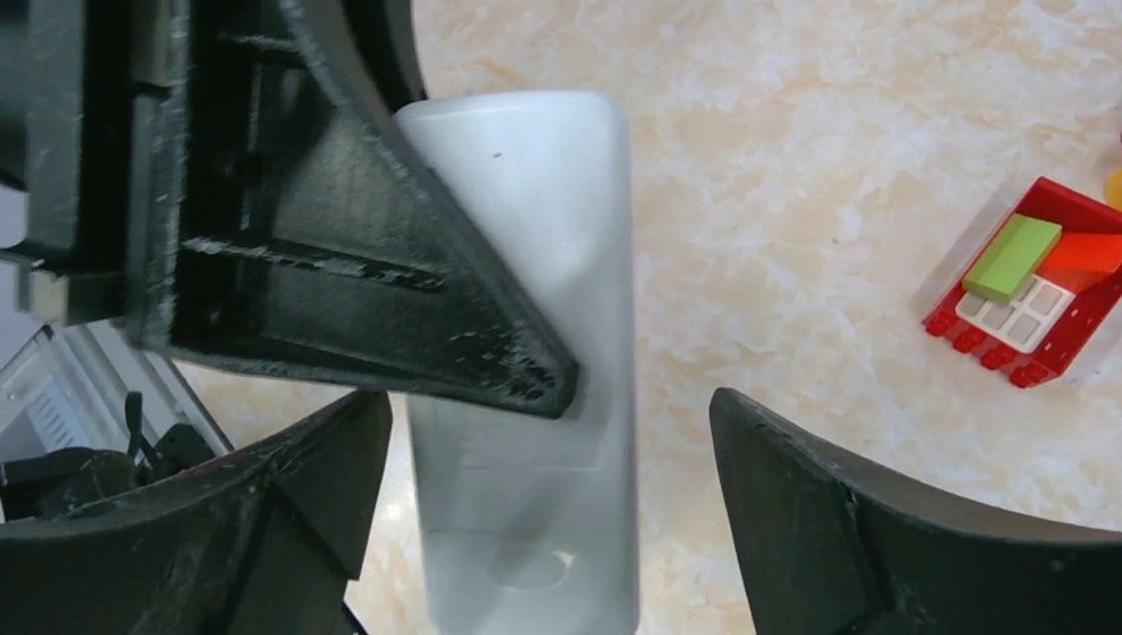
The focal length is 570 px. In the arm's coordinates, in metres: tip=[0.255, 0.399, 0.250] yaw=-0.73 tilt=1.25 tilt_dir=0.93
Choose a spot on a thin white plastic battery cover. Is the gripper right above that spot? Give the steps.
Thin white plastic battery cover: at (527, 502)
Where the gripper would land: (546, 400)
Error right in the image ≈ -0.001 m
Error up in the image ≈ -0.027 m
Image right, in the arm's axes = (cos(yaw), sin(yaw)) = (cos(-0.73), sin(-0.73)) = (0.745, -0.667)
Image up, in the arm's axes = (-sin(yaw), cos(yaw)) = (0.667, 0.745)
Move = error right × image right + error up × image up = -0.001 × (0.745, -0.667) + (-0.027) × (0.667, 0.745) = (-0.019, -0.019) m
Goal = tip + move = (0.255, 0.399) + (-0.019, -0.019) = (0.236, 0.380) m
Length of the move = √((-0.019)² + (-0.019)²) = 0.027 m
Lined up (within 0.02 m)? 0.027 ≥ 0.02, so no
